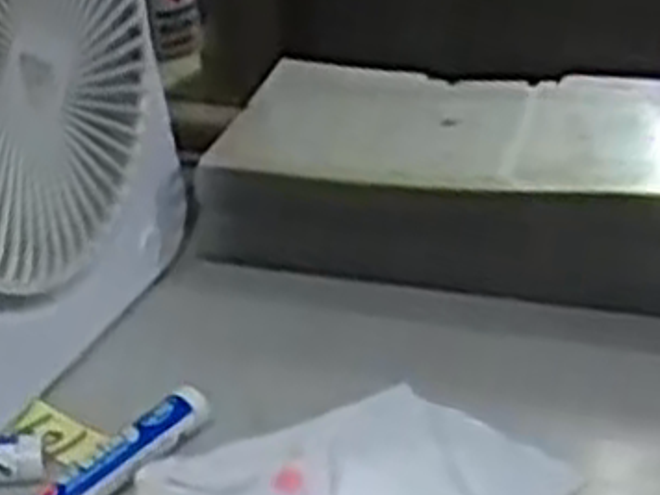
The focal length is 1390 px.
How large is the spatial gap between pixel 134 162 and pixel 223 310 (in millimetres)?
77

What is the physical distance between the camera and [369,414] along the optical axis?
514 millimetres

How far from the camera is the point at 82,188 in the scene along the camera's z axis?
560 millimetres

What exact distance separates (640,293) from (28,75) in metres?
0.27

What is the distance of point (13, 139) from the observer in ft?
1.69

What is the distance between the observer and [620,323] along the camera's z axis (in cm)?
59.6

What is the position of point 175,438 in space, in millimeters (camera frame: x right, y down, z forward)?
(-58, 72, 519)

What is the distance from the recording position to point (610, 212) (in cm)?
57.1

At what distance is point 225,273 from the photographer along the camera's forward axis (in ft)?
2.13

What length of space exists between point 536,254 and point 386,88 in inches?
5.49

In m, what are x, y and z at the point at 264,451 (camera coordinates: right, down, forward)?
(-0.024, 0.073, 0.495)

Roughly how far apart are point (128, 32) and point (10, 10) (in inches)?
3.60

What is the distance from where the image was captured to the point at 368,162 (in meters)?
0.61

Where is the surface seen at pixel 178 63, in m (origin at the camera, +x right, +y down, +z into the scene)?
(-0.101, -0.123, 0.920)

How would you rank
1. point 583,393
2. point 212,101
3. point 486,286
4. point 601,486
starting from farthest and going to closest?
point 212,101 → point 486,286 → point 583,393 → point 601,486

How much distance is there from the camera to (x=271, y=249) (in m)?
0.65

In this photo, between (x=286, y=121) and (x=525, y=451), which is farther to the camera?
(x=286, y=121)

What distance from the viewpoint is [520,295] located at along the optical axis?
2.007 feet

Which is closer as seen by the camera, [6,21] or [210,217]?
[6,21]

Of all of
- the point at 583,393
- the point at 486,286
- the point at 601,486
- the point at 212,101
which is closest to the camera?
the point at 601,486

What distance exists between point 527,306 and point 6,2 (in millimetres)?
256

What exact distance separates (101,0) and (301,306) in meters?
0.16

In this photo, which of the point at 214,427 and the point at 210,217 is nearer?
the point at 214,427
